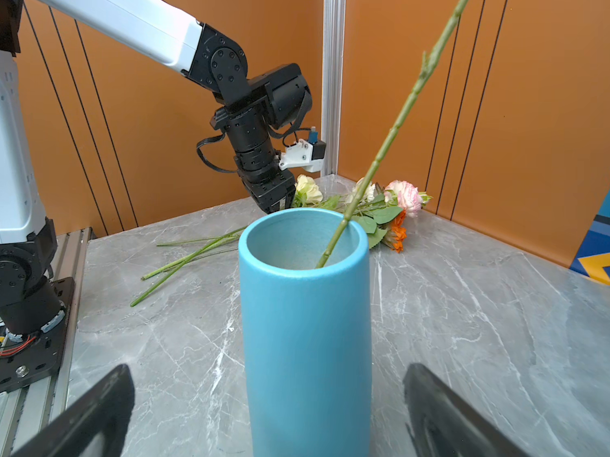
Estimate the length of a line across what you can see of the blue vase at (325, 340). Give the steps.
Actual span ≈ 7.1 cm
Edge pixels: (244, 343), (370, 339)
Span in pixels = √((370 − 244)² + (343 − 339)²) = 126 px
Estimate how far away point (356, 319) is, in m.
0.139
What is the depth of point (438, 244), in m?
0.516
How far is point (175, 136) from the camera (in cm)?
69.5
